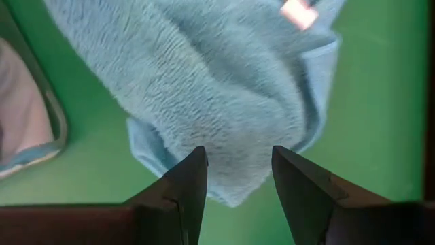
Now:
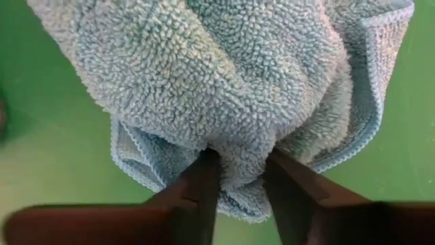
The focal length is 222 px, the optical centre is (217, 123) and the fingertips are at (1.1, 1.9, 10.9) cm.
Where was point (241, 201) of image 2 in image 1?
[219, 192]
